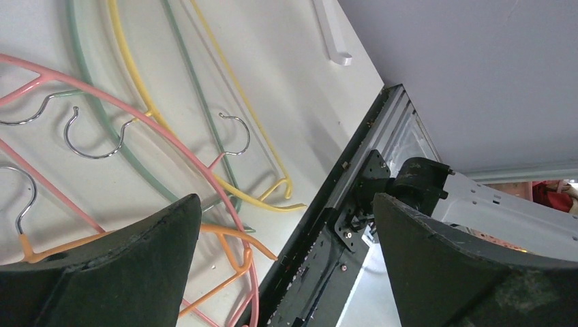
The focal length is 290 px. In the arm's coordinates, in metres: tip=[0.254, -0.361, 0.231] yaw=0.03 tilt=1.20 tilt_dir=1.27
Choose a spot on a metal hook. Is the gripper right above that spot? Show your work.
Metal hook: pixel (236, 118)
Spot straight below the gripper: (158, 211)
Gap right in the picture ≈ 0.079 m
Gap up in the picture ≈ 0.119 m
Picture right, in the arm's axes = (cos(yaw), sin(yaw)) = (cos(0.03), sin(0.03)) = (1.000, 0.030)
Picture up, in the arm's axes = (-sin(yaw), cos(yaw)) = (-0.030, 1.000)
Move = gap right × picture right + gap up × picture up = 0.079 × (1.000, 0.030) + 0.119 × (-0.030, 1.000) = (0.075, 0.121) m
Goal = tip + move = (0.254, -0.361) + (0.075, 0.121) = (0.329, -0.240) m
Distance to move = √(0.075² + 0.121²) = 0.142 m
Lined up (within 0.02 m)? 0.142 ≥ 0.02, so no
